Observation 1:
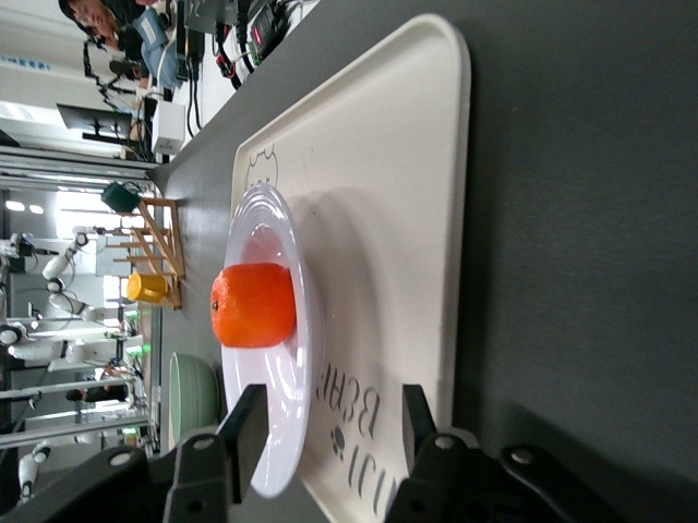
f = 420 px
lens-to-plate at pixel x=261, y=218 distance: 30.9 centimeters.
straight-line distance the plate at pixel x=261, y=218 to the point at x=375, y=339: 13.6 centimeters.
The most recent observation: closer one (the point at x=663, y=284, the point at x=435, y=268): The point at x=663, y=284.
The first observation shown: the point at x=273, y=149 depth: 38.3 centimeters.
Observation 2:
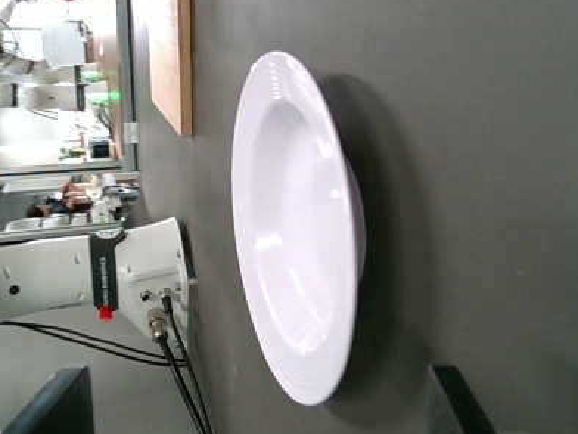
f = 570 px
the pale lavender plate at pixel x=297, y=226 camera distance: 40.3 centimeters.
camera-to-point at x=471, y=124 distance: 23.0 centimeters.
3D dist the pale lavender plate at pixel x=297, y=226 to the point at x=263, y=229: 4.3 centimeters.
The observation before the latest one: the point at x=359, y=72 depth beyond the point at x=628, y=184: 12.1 centimeters.
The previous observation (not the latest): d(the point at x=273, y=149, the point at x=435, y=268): 24.9 centimeters.
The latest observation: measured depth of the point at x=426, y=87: 25.6 centimeters.
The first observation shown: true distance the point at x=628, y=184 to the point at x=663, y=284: 2.9 centimeters.
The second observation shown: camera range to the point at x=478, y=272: 23.6 centimeters.
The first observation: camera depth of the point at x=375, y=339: 22.6 centimeters.
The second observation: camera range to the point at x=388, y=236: 30.2 centimeters.
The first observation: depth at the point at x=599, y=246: 12.4 centimeters.
